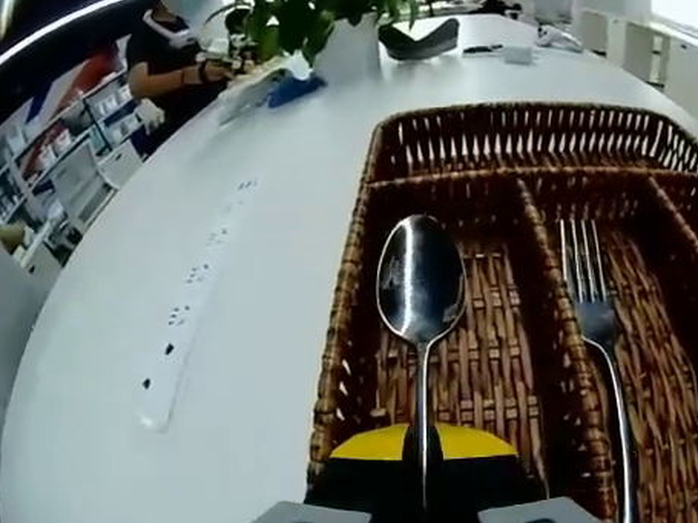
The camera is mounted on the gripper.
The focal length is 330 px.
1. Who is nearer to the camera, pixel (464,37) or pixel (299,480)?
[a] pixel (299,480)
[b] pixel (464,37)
a
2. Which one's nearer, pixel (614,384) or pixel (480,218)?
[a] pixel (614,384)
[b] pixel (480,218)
a
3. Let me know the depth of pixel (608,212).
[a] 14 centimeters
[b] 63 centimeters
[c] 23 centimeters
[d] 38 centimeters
a
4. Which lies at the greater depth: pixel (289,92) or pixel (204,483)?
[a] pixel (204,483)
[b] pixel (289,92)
b
